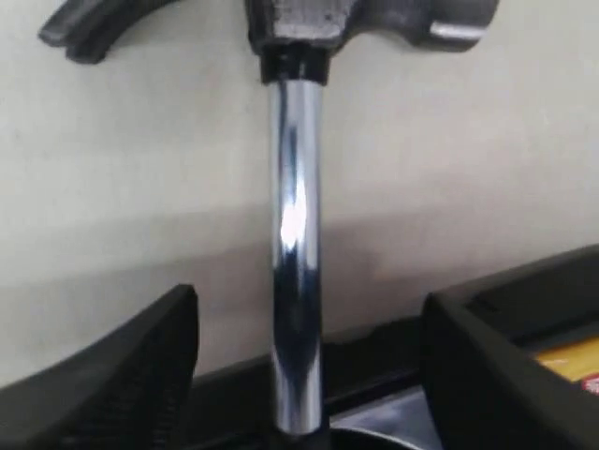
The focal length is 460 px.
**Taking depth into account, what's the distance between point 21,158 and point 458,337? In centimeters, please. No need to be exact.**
Roughly 11 centimeters.

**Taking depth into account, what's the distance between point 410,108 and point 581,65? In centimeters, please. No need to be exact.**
Roughly 6 centimeters.

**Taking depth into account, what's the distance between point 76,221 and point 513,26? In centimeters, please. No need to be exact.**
Roughly 14 centimeters.

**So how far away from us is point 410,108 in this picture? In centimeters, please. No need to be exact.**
Roughly 14 centimeters.

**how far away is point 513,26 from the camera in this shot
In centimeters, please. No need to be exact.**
Roughly 14 centimeters.

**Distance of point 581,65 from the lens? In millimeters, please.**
Roughly 149 millimeters.

